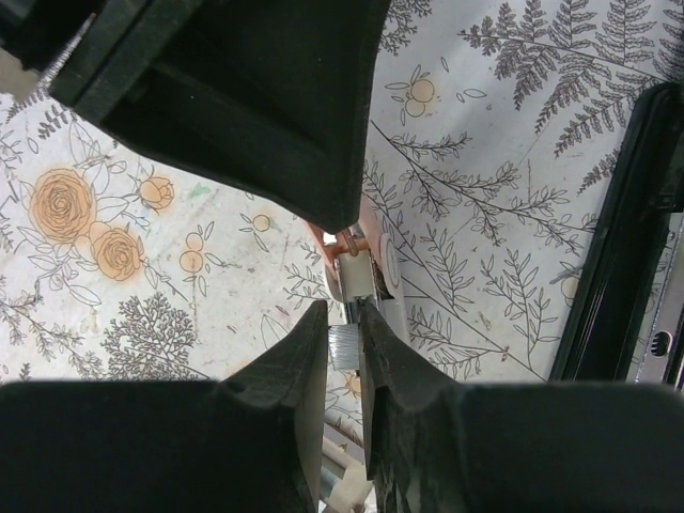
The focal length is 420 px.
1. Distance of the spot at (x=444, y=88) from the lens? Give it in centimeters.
17.9 cm
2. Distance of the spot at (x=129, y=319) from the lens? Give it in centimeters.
21.8 cm
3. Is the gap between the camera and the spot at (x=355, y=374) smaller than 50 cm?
yes
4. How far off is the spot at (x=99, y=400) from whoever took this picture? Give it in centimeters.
3.3 cm
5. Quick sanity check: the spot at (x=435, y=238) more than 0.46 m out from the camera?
no
